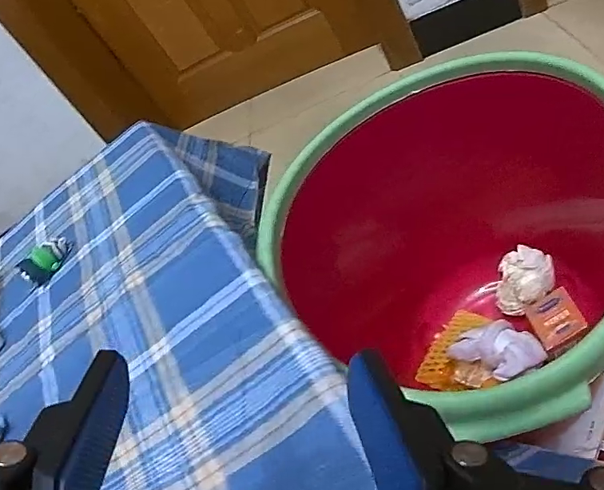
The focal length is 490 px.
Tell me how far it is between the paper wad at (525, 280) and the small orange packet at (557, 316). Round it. 0.04 m
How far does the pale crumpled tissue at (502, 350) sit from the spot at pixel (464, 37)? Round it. 1.18 m
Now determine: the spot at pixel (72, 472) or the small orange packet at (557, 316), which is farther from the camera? the small orange packet at (557, 316)
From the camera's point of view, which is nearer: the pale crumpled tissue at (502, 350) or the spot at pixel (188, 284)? the spot at pixel (188, 284)
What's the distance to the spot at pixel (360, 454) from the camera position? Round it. 0.17 m
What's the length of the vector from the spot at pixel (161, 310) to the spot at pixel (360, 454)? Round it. 0.15 m
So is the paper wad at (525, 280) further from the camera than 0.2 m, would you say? yes
